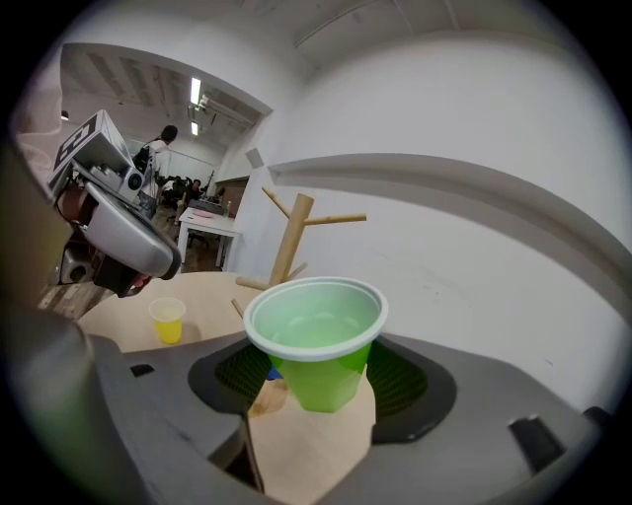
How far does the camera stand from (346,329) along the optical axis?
3.75 inches

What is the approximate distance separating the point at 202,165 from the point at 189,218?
178.28 inches

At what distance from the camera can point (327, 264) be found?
2.903 ft

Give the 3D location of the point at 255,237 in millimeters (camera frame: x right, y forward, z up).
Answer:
(-678, 1539, 185)

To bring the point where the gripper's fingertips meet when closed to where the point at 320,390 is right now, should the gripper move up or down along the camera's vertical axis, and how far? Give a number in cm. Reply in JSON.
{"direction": "down", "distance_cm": 2.5}

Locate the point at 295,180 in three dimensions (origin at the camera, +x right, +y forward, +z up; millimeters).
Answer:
(-197, 1244, 665)

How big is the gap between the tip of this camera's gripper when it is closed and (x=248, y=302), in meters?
0.441

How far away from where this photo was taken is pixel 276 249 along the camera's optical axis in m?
1.268

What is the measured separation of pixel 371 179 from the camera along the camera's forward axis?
2.449ft

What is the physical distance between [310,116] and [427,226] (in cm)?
126.7

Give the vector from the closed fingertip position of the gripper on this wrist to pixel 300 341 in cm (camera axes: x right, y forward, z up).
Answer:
(-0.5, -1.0, -0.9)

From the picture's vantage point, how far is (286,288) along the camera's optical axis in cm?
9.7

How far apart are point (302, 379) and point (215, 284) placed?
54.9 cm

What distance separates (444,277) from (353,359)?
63.6 cm

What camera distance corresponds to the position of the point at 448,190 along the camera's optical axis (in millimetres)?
481

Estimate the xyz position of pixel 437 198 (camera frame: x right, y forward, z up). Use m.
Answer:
(0.514, 0.515, 0.238)

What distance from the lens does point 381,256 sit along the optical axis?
671 millimetres

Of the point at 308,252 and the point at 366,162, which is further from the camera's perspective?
the point at 308,252

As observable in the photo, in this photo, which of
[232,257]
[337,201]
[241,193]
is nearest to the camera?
[337,201]

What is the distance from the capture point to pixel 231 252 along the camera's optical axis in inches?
54.99

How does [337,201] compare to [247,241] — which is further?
[247,241]

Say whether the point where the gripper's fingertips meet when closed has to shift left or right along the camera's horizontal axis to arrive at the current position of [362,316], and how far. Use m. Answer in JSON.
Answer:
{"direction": "right", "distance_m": 0.035}

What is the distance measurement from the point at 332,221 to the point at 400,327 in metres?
0.641

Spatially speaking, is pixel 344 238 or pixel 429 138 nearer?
pixel 429 138

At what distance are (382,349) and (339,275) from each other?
2.497 feet

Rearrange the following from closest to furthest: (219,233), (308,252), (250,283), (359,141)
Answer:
1. (250,283)
2. (359,141)
3. (308,252)
4. (219,233)

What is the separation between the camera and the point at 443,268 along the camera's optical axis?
1.586 ft
